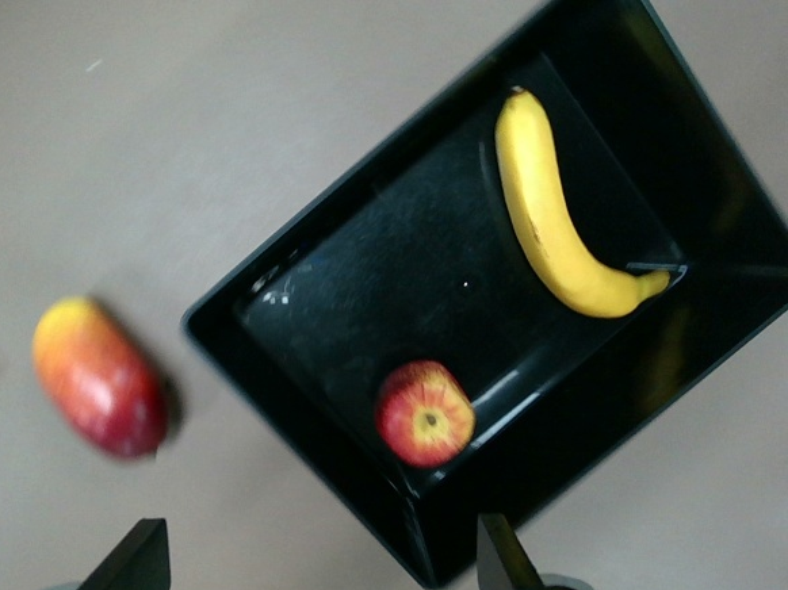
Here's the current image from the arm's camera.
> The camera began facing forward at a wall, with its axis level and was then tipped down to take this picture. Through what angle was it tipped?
approx. 79°
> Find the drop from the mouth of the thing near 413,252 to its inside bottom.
approx. 9 centimetres
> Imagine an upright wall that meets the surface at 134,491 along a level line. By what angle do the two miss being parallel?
approx. 90°
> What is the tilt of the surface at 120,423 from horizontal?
approx. 16°
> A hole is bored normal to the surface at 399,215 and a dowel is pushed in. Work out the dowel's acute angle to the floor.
approx. 89°
